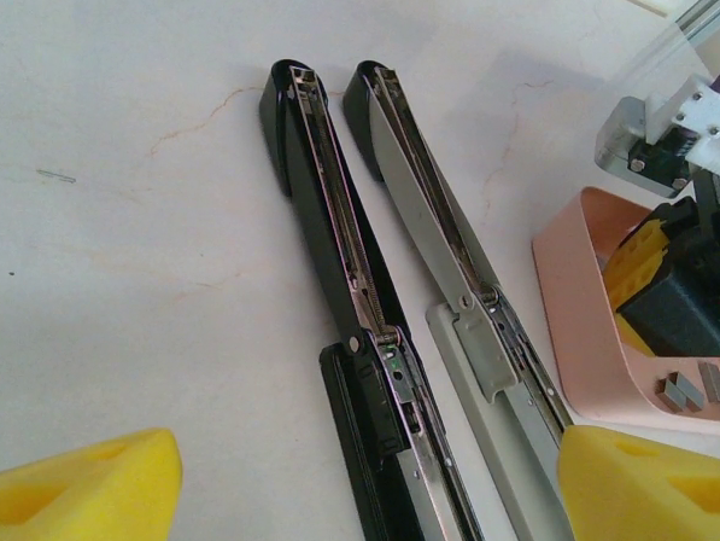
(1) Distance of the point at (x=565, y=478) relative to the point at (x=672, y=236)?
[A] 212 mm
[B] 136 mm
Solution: A
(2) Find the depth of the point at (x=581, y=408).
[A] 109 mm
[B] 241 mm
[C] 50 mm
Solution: B
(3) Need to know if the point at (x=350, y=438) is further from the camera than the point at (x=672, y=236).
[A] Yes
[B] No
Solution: B
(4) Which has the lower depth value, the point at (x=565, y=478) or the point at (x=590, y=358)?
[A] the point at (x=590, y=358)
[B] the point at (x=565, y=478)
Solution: B
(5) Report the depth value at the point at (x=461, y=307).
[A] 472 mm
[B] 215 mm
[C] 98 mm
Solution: B
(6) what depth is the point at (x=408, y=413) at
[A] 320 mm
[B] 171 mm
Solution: B
